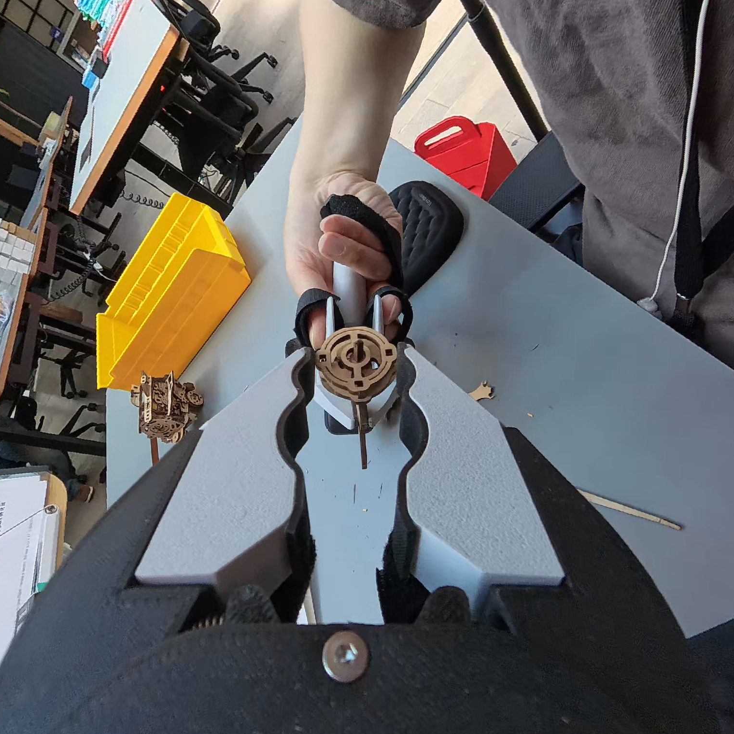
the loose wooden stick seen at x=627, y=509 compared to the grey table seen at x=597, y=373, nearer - The loose wooden stick
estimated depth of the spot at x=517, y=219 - 49.7 cm
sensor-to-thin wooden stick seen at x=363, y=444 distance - 19.0 cm
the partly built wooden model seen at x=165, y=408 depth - 53.5 cm
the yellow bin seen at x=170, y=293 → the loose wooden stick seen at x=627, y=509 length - 57.2 cm
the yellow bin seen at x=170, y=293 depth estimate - 55.1 cm
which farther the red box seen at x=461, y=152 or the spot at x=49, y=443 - The spot at x=49, y=443
